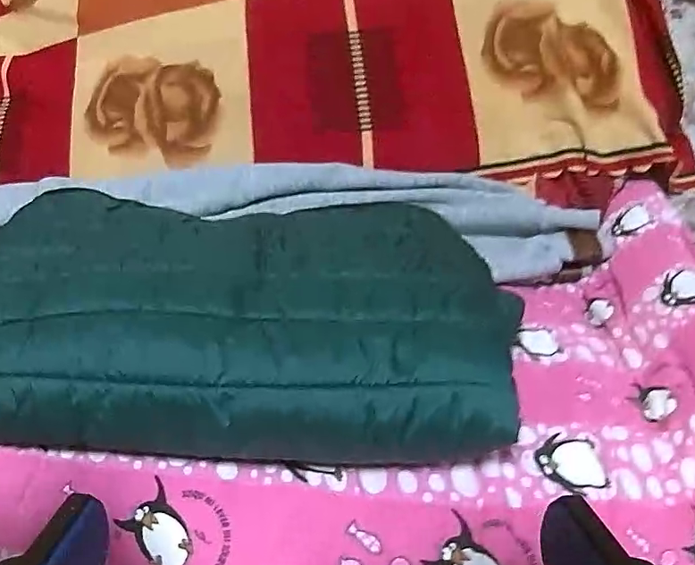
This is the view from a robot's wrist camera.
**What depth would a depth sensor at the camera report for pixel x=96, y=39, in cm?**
Roughly 66.3 centimetres from the viewpoint.

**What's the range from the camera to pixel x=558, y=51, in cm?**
I'd estimate 58.5 centimetres.

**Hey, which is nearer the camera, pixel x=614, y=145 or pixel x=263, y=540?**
Pixel x=263, y=540 is nearer the lens.

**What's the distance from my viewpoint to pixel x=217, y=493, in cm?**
30.8 centimetres or so.

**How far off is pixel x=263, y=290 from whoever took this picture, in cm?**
Roughly 36.7 centimetres.

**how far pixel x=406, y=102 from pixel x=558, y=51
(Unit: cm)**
Roughly 19.7 centimetres.

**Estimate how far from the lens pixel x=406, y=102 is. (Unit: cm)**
Looks like 62.9 centimetres.

